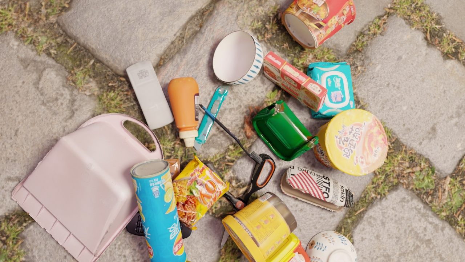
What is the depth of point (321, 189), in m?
0.714
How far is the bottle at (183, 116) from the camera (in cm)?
71.9
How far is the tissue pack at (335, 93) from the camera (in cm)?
77.4
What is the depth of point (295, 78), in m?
0.714
